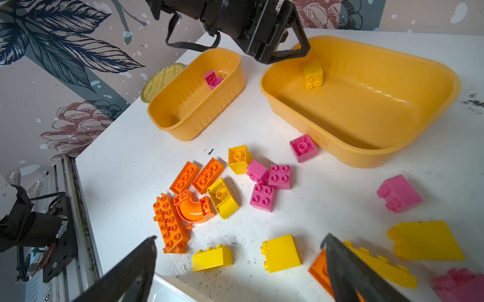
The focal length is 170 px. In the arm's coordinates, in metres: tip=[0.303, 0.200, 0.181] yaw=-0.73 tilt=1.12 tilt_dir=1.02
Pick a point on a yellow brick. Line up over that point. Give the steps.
Yellow brick: at (239, 153)
Where the gripper would land: (279, 261)
Gap right in the picture ~ -0.048 m
Gap up in the picture ~ 0.149 m
Picture right, in the arm's axes = (cos(yaw), sin(yaw)) = (cos(-0.73), sin(-0.73)) = (0.745, -0.667)
Picture up, in the arm's axes = (-sin(yaw), cos(yaw)) = (0.667, 0.745)
Move = gap right * picture right + gap up * picture up = -0.048 * (0.745, -0.667) + 0.149 * (0.667, 0.745) = (0.064, 0.143) m
New position = tip + move = (0.303, 0.200) + (0.064, 0.143) = (0.367, 0.343) m
Length of the move = sqrt(0.064**2 + 0.143**2) = 0.157 m
Lined up to begin with (within 0.02 m)? 0.157 >= 0.02, so no
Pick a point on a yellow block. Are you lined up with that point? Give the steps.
Yellow block: at (215, 258)
Where the gripper would land: (279, 261)
Gap right in the picture ~ -0.085 m
Gap up in the picture ~ 0.005 m
Picture right, in the arm's axes = (cos(yaw), sin(yaw)) = (cos(-0.73), sin(-0.73)) = (0.745, -0.667)
Picture up, in the arm's axes = (-sin(yaw), cos(yaw)) = (0.667, 0.745)
Move = gap right * picture right + gap up * picture up = -0.085 * (0.745, -0.667) + 0.005 * (0.667, 0.745) = (-0.060, 0.060) m
New position = tip + move = (0.303, 0.200) + (-0.060, 0.060) = (0.243, 0.260) m
Length of the move = sqrt((-0.060)**2 + 0.060**2) = 0.085 m
Lined up (within 0.02 m)? 0.085 >= 0.02, so no
